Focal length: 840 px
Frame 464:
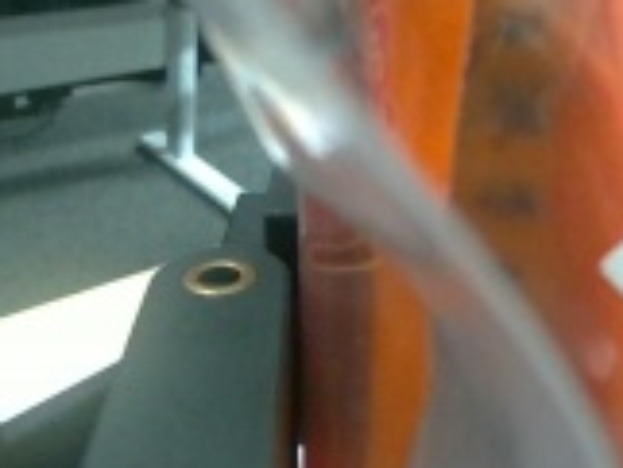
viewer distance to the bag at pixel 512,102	7 centimeters
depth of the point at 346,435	8 centimeters
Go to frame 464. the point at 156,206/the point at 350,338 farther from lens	The point at 156,206
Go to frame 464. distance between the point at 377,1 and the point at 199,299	3 centimeters
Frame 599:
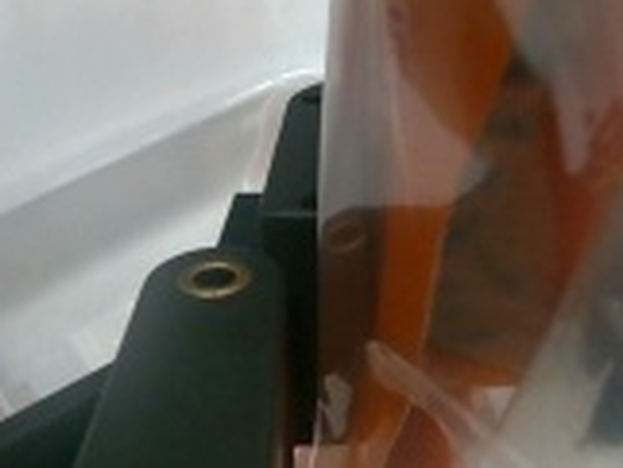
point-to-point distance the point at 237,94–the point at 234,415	19 centimeters
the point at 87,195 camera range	22 centimeters
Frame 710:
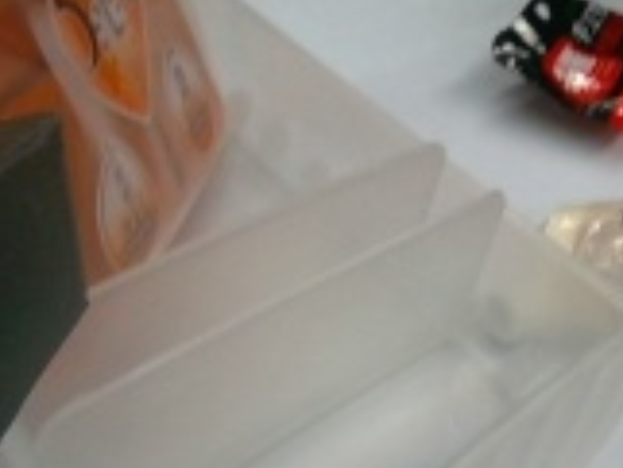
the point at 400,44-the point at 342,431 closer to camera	The point at 342,431
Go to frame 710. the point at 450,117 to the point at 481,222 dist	14 centimeters
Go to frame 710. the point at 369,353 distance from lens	23 centimeters
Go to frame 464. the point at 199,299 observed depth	8 centimeters
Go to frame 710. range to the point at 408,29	40 centimeters
